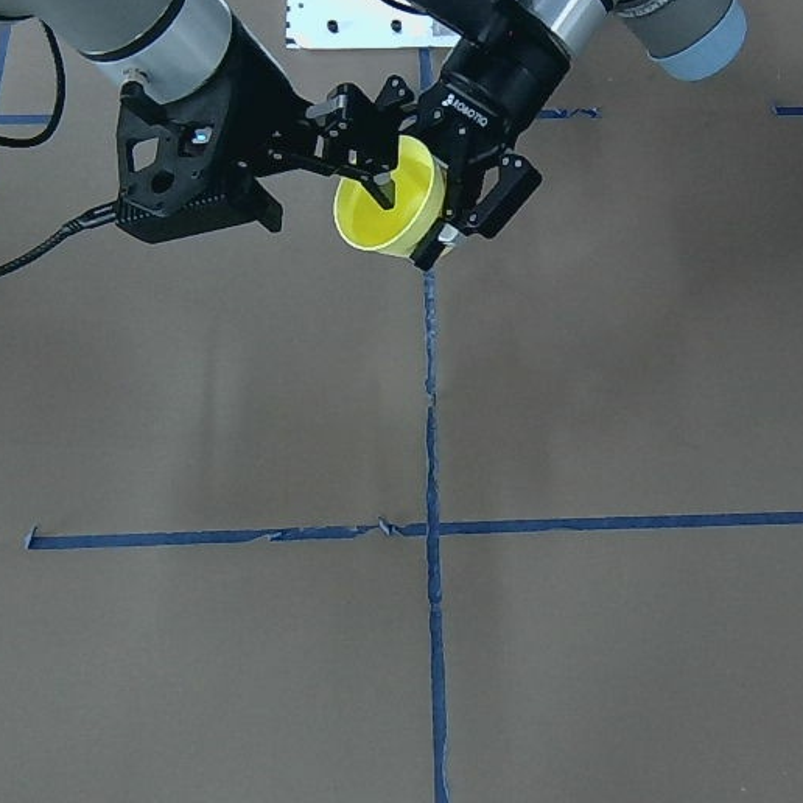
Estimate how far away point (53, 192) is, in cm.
94.7
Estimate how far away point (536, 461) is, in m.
0.86
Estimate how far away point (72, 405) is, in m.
0.86
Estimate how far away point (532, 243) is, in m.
0.95
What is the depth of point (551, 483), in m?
0.85
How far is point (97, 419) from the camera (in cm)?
85.9
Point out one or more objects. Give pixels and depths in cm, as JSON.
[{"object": "yellow plastic cup", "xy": [417, 173], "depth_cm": 76.8}]
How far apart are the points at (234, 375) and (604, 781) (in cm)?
42.9
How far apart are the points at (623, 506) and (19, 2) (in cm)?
54.1
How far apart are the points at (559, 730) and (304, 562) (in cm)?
22.8
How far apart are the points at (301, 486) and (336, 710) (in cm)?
17.5
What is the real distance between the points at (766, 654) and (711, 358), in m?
0.25
